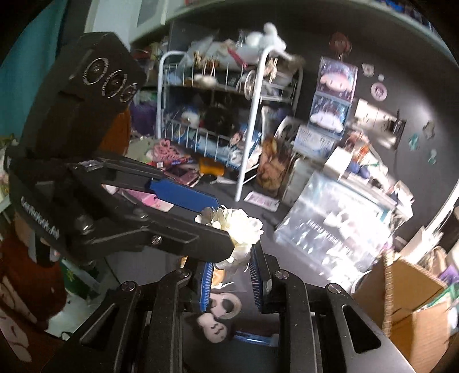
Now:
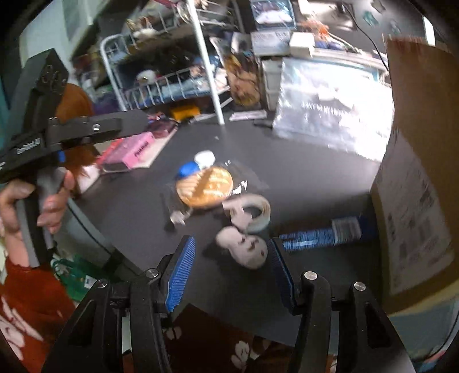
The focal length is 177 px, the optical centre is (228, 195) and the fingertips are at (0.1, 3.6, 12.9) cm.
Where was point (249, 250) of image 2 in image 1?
[215, 333]
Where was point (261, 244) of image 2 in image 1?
[224, 331]
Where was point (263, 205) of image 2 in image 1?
[236, 305]
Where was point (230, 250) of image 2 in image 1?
[204, 329]
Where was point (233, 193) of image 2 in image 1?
[220, 287]
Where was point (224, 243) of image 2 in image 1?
[202, 324]
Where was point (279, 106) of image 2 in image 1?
[289, 214]
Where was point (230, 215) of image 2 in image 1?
[211, 305]
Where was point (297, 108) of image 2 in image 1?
[302, 223]
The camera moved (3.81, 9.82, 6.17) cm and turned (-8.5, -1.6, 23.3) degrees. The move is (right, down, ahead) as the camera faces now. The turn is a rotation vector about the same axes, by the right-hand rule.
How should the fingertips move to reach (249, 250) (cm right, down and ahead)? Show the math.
Same point in image 1: (215, 333)
Lens distortion: too large to triangulate
Depth ≈ 14.0 cm
Right of the camera ≈ 1.7 cm
Down from the camera ≈ 4.5 cm
From the fingertips = (right, down, depth) - fingertips = (1.7, 4.5, 14.0) - (0.1, 3.6, 12.9) = (1.6, 0.9, 1.1) cm
Between the fingers? maybe
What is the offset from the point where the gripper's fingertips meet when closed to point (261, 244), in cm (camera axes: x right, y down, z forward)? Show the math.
Same point in image 1: (224, 331)
Lens distortion: too large to triangulate
Depth ≈ 14.8 cm
Right of the camera ≈ 2.8 cm
Down from the camera ≈ 4.3 cm
From the fingertips = (right, down, depth) - fingertips = (2.8, 4.3, 14.8) - (0.1, 3.6, 12.9) = (2.7, 0.7, 1.9) cm
Between the fingers? no
